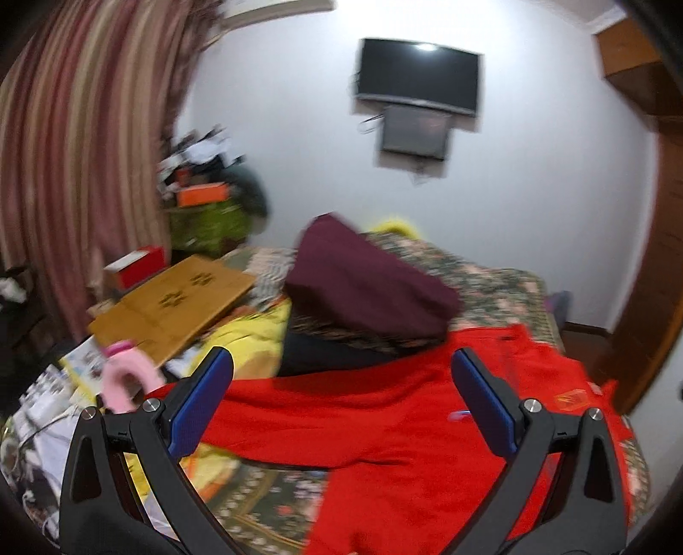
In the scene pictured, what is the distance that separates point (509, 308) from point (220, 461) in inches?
34.15

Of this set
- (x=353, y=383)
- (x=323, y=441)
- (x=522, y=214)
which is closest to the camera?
(x=323, y=441)

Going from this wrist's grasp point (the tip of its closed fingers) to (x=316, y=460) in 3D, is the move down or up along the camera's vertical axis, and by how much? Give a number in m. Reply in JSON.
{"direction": "down", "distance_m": 0.210}

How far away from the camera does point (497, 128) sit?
1.140m

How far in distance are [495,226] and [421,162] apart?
1.940 ft

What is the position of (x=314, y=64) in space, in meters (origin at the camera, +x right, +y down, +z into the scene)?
(-0.164, -1.291, 1.209)

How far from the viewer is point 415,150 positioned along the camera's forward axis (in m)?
1.264

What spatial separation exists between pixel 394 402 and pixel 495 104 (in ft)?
5.271

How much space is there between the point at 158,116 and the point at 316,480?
1.854m

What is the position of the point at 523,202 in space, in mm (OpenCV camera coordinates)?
(1107, -449, 1268)

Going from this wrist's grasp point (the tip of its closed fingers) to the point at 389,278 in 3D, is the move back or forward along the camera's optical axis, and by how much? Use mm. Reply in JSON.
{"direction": "forward", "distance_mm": 235}

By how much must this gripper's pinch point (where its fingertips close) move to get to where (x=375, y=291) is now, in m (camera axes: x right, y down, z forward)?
(0.046, -0.015, 0.218)

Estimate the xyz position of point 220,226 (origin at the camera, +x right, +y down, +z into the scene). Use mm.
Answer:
(-677, -280, 1343)

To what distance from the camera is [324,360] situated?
1.266 ft

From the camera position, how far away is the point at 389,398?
0.375 metres

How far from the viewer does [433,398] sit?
37.1cm

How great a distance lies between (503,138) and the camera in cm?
115.8

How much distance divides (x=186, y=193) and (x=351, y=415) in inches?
50.73

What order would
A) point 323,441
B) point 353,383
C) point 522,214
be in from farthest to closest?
point 522,214 → point 353,383 → point 323,441

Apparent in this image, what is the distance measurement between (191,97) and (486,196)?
217.8 cm

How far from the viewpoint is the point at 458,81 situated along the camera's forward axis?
1041 millimetres

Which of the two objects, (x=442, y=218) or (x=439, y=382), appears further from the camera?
(x=442, y=218)

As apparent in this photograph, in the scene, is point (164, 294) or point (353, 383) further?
point (164, 294)

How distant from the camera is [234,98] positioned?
1.374 m

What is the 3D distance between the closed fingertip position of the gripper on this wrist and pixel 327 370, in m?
0.290

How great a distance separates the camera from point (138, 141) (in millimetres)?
1019

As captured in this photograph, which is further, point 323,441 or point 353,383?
point 353,383
